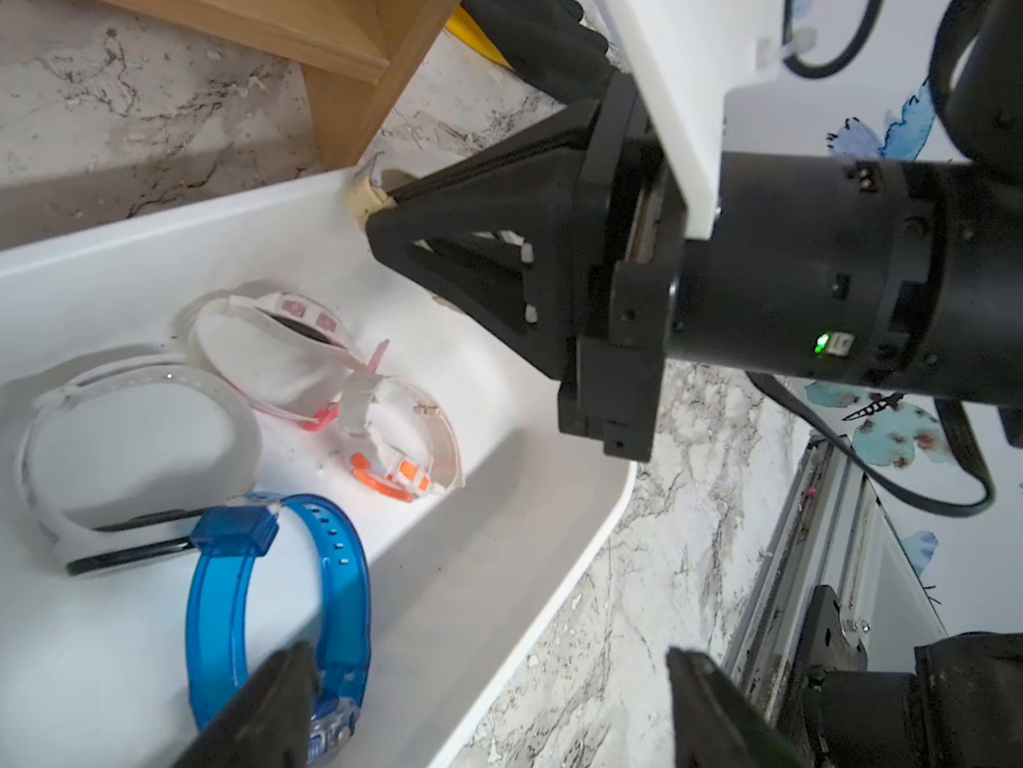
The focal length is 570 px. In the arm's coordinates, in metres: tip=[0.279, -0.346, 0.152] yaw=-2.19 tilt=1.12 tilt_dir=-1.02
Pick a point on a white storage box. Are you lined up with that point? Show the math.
White storage box: at (8, 677)
Where the gripper would land if lowered straight down: (232, 685)
Offset right in the image: about -0.059 m
Offset up in the image: about 0.001 m
Image right, in the arm's axes = (cos(yaw), sin(yaw)) = (cos(-2.19), sin(-2.19)) = (-0.580, -0.814)
Image up, in the arm's axes = (-sin(yaw), cos(yaw)) = (0.814, -0.580)
Move = offset right * image right + offset up * image up = -0.059 * (-0.580, -0.814) + 0.001 * (0.814, -0.580) = (0.035, 0.047) m
Target = tip + move = (0.279, -0.346) + (0.035, 0.047) = (0.314, -0.299) m
Distance to move = sqrt(0.035^2 + 0.047^2) = 0.059 m
Lined up (within 0.02 m)? 0.059 >= 0.02, so no
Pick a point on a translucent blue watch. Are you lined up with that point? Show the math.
Translucent blue watch: at (234, 532)
Where the gripper would land if lowered straight down: (232, 685)
Offset right in the image: about -0.018 m
Offset up in the image: about 0.036 m
Image right, in the arm's axes = (cos(yaw), sin(yaw)) = (cos(-2.19), sin(-2.19)) = (-0.580, -0.814)
Image up, in the arm's axes = (-sin(yaw), cos(yaw)) = (0.814, -0.580)
Move = offset right * image right + offset up * image up = -0.018 * (-0.580, -0.814) + 0.036 * (0.814, -0.580) = (0.040, -0.006) m
Target = tip + move = (0.279, -0.346) + (0.040, -0.006) = (0.319, -0.352) m
Distance to move = sqrt(0.040^2 + (-0.006)^2) = 0.040 m
Lined up (within 0.02 m)? 0.040 >= 0.02, so no
